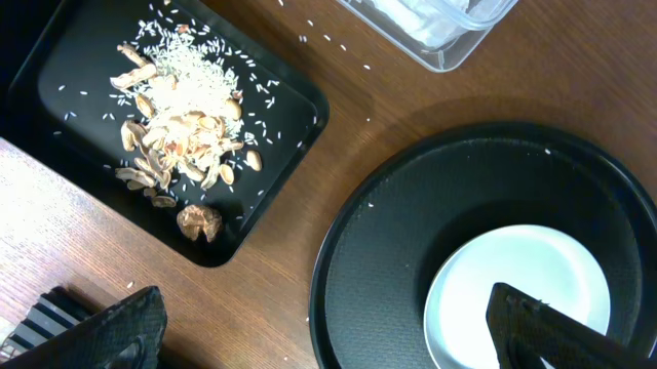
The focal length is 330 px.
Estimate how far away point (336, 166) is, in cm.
32.6
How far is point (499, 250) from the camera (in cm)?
33.6
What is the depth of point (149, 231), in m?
0.29
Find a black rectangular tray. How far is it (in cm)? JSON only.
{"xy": [74, 60], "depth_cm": 30.5}
